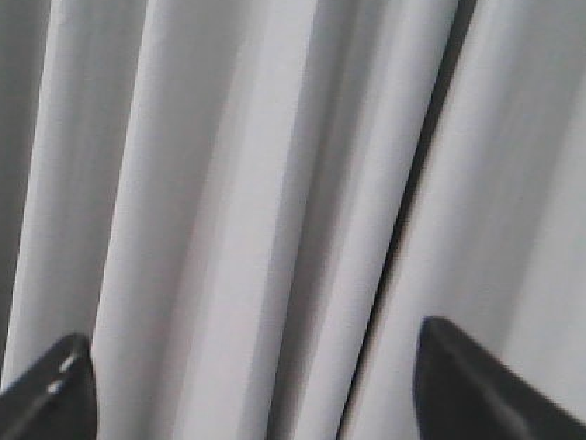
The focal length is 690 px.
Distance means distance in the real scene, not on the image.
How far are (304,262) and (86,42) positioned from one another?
0.927 ft

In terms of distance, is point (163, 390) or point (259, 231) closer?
point (259, 231)

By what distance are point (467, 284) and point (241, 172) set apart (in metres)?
0.218

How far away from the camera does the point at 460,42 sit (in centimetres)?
58.5

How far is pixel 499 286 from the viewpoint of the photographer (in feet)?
2.052

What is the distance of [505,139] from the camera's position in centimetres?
58.7

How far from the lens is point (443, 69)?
59.1cm

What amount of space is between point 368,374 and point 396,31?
0.291m

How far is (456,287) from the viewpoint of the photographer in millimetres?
607

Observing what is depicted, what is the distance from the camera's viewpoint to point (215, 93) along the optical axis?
2.052 feet

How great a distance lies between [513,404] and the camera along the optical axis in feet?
0.291

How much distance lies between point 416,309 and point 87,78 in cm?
36.2

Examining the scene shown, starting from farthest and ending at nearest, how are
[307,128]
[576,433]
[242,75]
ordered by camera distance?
[242,75] → [307,128] → [576,433]

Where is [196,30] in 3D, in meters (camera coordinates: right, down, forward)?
(-0.085, -0.166, 0.596)

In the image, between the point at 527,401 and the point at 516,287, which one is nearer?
the point at 527,401

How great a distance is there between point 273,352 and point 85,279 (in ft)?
0.688

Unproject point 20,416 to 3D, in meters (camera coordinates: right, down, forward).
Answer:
(-0.032, 0.023, 0.082)

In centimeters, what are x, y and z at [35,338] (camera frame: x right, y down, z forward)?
(-25.5, 11.7, 68.1)

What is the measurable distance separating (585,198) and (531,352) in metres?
0.140

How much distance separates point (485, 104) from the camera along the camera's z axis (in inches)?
22.12

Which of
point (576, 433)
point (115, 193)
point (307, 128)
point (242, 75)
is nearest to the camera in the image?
point (576, 433)

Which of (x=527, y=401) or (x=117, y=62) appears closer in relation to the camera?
(x=527, y=401)

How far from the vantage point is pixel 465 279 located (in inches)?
24.03
